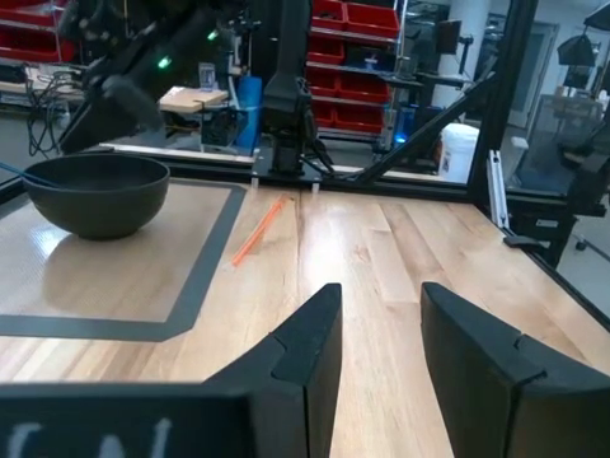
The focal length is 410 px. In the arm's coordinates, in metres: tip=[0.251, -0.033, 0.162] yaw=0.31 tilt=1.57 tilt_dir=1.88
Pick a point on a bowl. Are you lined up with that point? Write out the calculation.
Bowl: pixel (107, 201)
Where the gripper would land if lowered vertically: below the picture
Offset right in the picture ≈ -0.248 m
Offset up in the picture ≈ 0.315 m
Picture right, in the arm's axes = (cos(yaw), sin(yaw)) = (cos(0.31), sin(0.31)) = (0.952, 0.305)
Picture up, in the arm's axes = (-sin(yaw), cos(yaw)) = (-0.305, 0.952)
Move = offset right × picture right + offset up × picture up = -0.248 × (0.952, 0.305) + 0.315 × (-0.305, 0.952) = (-0.332, 0.224) m
Target = tip + move = (0.251, -0.033) + (-0.332, 0.224) = (-0.081, 0.191) m
Length of the move = √((-0.332)² + 0.224²) = 0.400 m
Lined up (within 0.02 m)? 0.400 ≥ 0.02, so no
